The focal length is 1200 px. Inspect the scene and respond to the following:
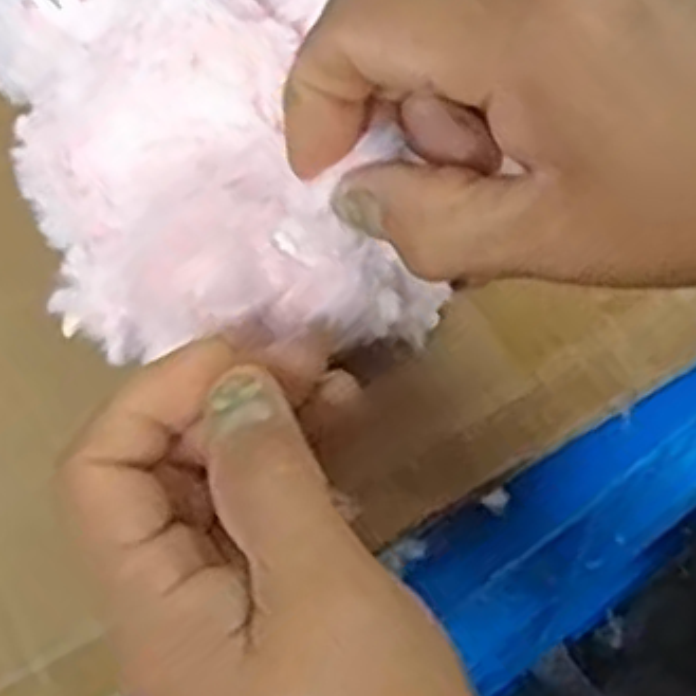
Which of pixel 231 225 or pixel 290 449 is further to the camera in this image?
pixel 231 225

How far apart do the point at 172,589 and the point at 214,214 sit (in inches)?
4.33

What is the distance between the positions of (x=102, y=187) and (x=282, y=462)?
131 mm

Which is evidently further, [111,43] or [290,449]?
[111,43]

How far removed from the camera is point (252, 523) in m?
0.262

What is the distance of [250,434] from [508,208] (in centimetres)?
7.5

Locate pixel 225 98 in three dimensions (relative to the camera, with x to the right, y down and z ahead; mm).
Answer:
(-36, -73, 349)

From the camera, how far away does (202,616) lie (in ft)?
0.836

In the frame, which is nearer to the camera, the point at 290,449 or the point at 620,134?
the point at 620,134

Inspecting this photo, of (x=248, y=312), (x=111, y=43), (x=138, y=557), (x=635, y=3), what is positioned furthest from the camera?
(x=111, y=43)

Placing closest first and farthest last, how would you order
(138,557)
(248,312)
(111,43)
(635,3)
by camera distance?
1. (635,3)
2. (138,557)
3. (248,312)
4. (111,43)

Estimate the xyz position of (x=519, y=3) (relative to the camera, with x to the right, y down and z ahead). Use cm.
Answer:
(3.4, -6.9, 23.6)

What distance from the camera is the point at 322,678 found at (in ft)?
0.814

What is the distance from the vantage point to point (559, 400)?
0.380m

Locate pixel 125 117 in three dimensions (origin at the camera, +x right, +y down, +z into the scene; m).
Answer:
(-0.065, -0.067, 0.345)

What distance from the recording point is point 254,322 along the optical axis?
320mm

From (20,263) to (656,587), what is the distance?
1.943 feet

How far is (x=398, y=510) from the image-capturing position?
0.365 m

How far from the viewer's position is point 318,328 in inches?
12.66

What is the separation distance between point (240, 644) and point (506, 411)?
0.150m

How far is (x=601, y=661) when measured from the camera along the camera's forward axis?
0.838 metres

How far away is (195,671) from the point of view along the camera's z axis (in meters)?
0.255
